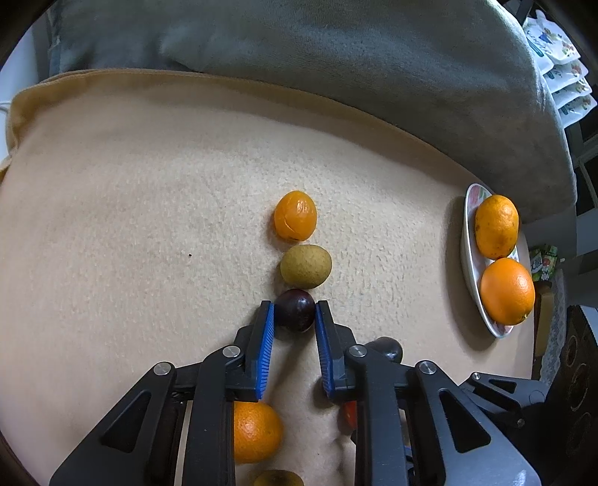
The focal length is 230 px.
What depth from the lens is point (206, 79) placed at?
134mm

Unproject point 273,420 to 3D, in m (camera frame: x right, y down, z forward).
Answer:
(-0.010, 0.083, 0.087)

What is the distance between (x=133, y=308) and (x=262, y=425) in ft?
0.28

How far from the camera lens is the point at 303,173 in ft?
0.48

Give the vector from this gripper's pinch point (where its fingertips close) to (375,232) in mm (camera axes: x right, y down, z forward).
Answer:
(58, -46, 26)

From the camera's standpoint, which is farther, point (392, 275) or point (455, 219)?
point (455, 219)

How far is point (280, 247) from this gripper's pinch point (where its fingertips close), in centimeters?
3.6

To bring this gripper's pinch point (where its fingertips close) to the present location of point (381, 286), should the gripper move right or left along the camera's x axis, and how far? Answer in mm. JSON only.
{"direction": "right", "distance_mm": 59}

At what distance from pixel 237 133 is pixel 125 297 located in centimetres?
12.3

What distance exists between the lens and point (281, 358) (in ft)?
0.38

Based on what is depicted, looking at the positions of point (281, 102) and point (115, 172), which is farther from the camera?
point (281, 102)

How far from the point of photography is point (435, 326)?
0.16 metres

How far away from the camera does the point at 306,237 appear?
0.416ft

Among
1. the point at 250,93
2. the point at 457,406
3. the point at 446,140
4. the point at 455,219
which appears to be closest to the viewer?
the point at 457,406

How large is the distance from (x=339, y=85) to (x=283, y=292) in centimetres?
14.8

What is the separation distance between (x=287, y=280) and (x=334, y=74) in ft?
0.46

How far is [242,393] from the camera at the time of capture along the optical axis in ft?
0.21

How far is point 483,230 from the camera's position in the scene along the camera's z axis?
18.1cm

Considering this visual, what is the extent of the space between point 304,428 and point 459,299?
0.586ft

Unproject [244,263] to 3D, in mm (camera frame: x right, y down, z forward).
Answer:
(-27, 8, 122)

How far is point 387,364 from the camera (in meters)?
0.07

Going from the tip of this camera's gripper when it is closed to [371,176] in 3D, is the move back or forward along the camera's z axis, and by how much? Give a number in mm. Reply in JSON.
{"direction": "forward", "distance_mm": 38}

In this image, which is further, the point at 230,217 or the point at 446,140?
the point at 446,140

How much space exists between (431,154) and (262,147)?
0.593 ft

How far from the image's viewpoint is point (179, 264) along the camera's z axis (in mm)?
109

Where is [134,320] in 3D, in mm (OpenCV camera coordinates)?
(-83, 38, 93)

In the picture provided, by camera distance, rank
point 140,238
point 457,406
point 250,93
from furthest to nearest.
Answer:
point 250,93
point 140,238
point 457,406
